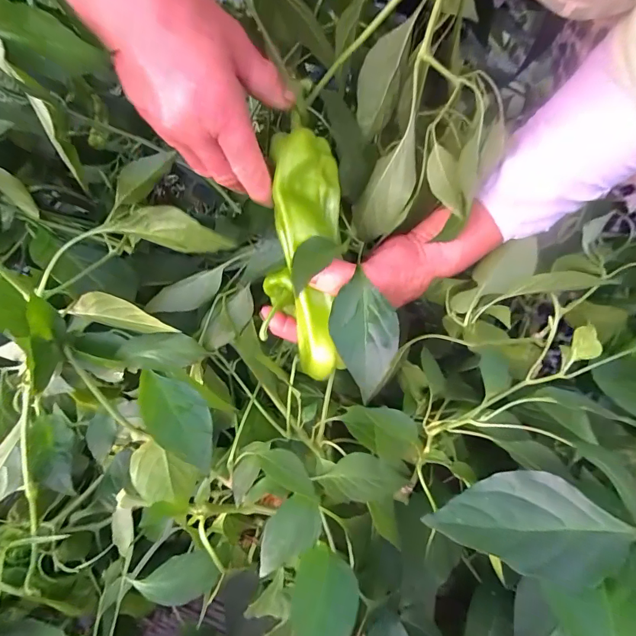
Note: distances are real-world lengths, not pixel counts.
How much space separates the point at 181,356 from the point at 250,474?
10.0 cm

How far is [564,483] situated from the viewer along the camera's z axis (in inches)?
8.53

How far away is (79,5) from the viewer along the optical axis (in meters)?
0.23

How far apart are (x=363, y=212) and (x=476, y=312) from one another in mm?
124

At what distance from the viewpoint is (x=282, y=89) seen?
0.28 meters

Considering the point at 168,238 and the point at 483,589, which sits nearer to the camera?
the point at 168,238

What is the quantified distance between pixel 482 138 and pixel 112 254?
281 millimetres

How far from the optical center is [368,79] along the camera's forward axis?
12.85 inches

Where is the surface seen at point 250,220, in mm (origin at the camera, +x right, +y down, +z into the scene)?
(-64, -92, 388)

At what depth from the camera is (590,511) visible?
0.21 metres

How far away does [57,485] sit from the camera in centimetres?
30.7

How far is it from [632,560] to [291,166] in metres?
0.29

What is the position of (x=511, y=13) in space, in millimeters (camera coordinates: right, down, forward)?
(189, -297, 400)

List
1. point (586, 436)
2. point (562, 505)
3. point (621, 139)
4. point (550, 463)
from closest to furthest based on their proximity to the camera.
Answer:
point (562, 505) < point (550, 463) < point (621, 139) < point (586, 436)

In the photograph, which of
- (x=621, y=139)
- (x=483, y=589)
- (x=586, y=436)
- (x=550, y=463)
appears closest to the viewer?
(x=550, y=463)

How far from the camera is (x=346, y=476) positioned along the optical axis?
30.3cm

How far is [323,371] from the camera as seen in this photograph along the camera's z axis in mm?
287

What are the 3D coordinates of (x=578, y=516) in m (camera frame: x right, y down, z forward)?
(0.135, 0.103, 0.213)

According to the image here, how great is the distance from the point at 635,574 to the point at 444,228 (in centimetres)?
22.5

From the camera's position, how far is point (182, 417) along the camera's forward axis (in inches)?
10.94

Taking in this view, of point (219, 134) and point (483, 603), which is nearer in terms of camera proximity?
point (219, 134)

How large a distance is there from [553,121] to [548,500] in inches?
10.01
